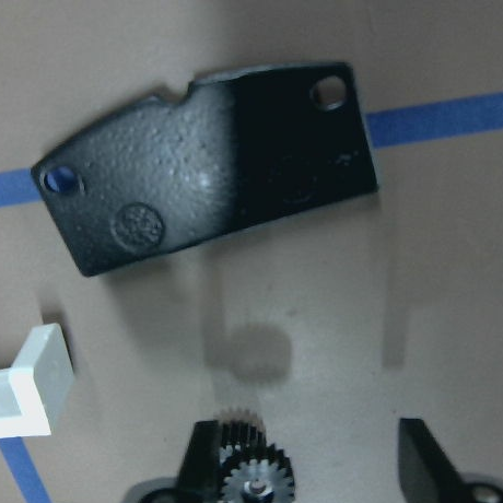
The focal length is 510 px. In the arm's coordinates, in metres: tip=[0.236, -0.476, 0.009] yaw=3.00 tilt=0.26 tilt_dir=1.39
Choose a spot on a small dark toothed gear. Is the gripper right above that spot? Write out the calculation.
Small dark toothed gear: pixel (259, 478)
Where the gripper would land: (304, 407)
Gap right in the picture ≈ -0.016 m
Gap up in the picture ≈ -0.017 m
Picture right, in the arm's axes = (cos(yaw), sin(yaw)) = (cos(3.00), sin(3.00)) = (-0.990, 0.141)
Picture up, in the arm's axes = (-sin(yaw), cos(yaw)) = (-0.141, -0.990)
Move = gap right × picture right + gap up × picture up = -0.016 × (-0.990, 0.141) + (-0.017) × (-0.141, -0.990) = (0.018, 0.015) m
New position = tip + move = (0.236, -0.476) + (0.018, 0.015) = (0.254, -0.461) m
Length of the move = √(0.018² + 0.015²) = 0.023 m
Lined up (within 0.02 m)? 0.023 ≥ 0.02, so no
